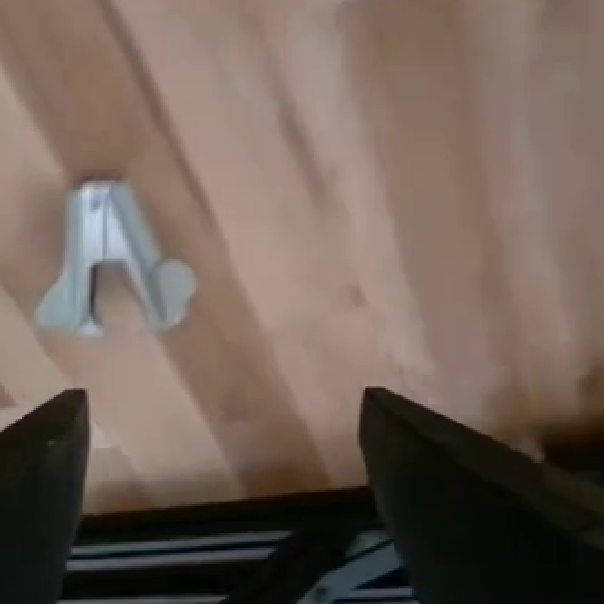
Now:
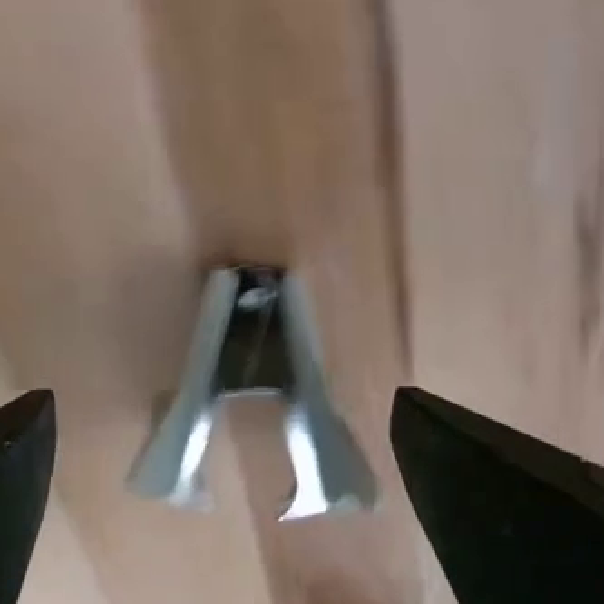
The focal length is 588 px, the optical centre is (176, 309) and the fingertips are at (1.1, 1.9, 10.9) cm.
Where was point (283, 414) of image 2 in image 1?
[128, 271]
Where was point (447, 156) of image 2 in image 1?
[186, 93]
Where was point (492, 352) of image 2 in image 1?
[265, 213]
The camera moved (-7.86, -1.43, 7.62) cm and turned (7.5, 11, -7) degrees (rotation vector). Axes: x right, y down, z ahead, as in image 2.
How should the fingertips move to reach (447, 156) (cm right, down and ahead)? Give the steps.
Same point in image 1: (186, 93)
Lens distortion: small
With the camera's turn undone = (186, 93) rotated by (-7.5, -11, 7) degrees = (95, 171)
Parallax in x = 95 - 447 = -352 px
Pixels from centre = 95 - 176 = -81 px
Depth = (focal length × move right - pixels from centre × move ahead) / parallax = (588 × (-7.86) - (-81) × 7.62) / (-352) = (-4621.68 - (-617.22)) / (-352) = -4004.46 / (-352) = 11.4 cm
Right of the camera = (x - centre x) × depth / focal length = (447 - 176) × 11.4 / 588 = 5.3 cm
Down from the camera = (y - centre y) × depth / focal length = (156 - 309) × 11.4 / 588 = -3.0 cm
Offset = (right, down, depth) - fingertips = (5.3, -3.0, 11.4) - (1.1, 1.9, 10.9) = (4.2, -4.9, 0.5) cm
Is that point where the fingertips would close? no
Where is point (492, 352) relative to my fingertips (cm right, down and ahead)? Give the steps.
Same point in image 1: (265, 213)
Lens distortion: small
With the camera's turn undone = (265, 213) rotated by (-7.5, -11, 7) degrees = (157, 296)
Parallax in x = 157 - 492 = -335 px
Pixels from centre = 157 - 176 = -19 px
Depth = (focal length × move right - pixels from centre × move ahead) / parallax = (588 × (-7.86) - (-19) × 7.62) / (-335) = (-4621.68 - (-144.78)) / (-335) = -4476.9 / (-335) = 13.4 cm
Right of the camera = (x - centre x) × depth / focal length = (492 - 176) × 13.4 / 588 = 7.2 cm
Down from the camera = (y - centre y) × depth / focal length = (352 - 309) × 13.4 / 588 = 1.0 cm
Offset = (right, down, depth) - fingertips = (7.2, 1.0, 13.4) - (1.1, 1.9, 10.9) = (6.1, -0.9, 2.5) cm
Is that point where the fingertips would close? no
